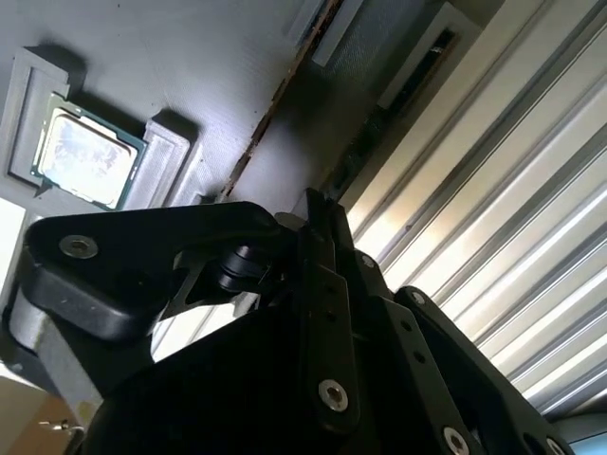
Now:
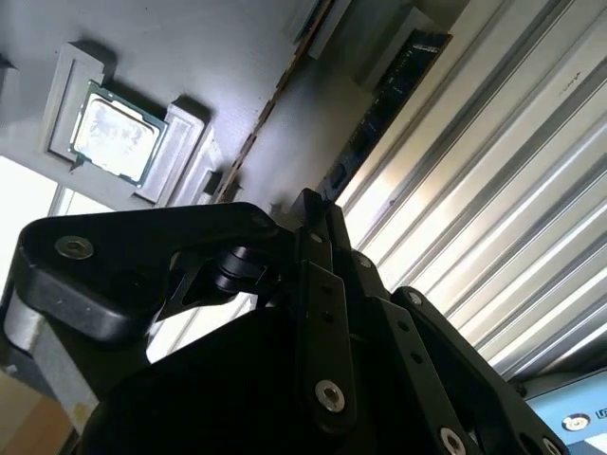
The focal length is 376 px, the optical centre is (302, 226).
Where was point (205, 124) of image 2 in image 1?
[191, 143]
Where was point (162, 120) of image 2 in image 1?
[141, 139]
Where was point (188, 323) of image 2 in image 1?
hidden
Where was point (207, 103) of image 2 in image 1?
[194, 118]
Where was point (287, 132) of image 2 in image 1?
[288, 151]
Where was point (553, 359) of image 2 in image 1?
[583, 400]
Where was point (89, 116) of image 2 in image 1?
[53, 134]
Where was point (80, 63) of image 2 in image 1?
[39, 71]
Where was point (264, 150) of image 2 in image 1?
[260, 172]
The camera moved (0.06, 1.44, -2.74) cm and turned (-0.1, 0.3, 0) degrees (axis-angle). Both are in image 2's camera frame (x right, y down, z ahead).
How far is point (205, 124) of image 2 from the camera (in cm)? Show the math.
Match in image 1: (191, 143)
Lens distortion: small
With the camera's turn undone = (191, 143) rotated by (0.1, -0.3, 0) degrees = (189, 142)
Disparity in y = 142 - 124 = 18 px
Pixels from centre = 142 - 226 = -84 px
Depth = (focal length × move down - pixels from centre × move ahead) / disparity = (376 × 1.44 - (-84) × (-2.74)) / 18 = (541.44 - 230.16) / 18 = 311.28 / 18 = 17.3 cm
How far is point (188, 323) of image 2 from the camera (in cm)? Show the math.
Match in image 1: hidden, so can't triangulate
Depth by eye ≈ 25.1 cm
